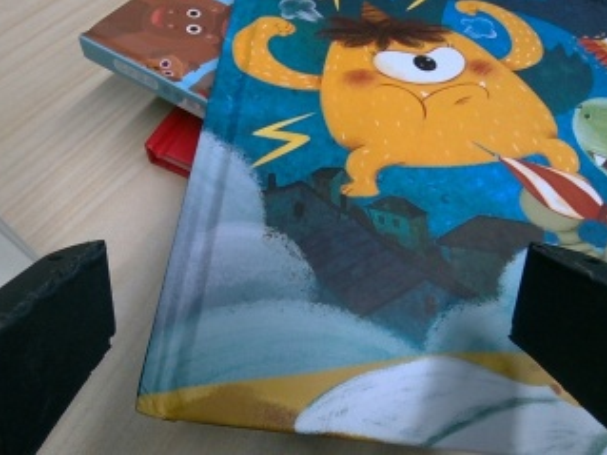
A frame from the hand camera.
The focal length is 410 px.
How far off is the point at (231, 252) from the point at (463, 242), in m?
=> 0.058 m
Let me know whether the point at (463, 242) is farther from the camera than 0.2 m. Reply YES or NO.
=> NO
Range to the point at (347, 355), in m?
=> The point at (347, 355) sits about 0.091 m away.
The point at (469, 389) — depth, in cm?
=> Estimated at 9.1 cm.
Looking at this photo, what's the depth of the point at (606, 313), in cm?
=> About 6.9 cm.
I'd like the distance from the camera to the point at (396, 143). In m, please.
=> Approximately 0.131 m.
